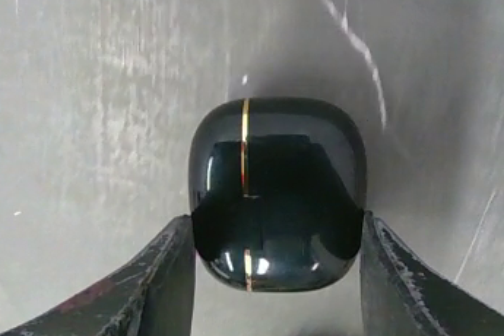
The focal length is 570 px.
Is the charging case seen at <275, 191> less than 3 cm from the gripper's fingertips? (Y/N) Y.
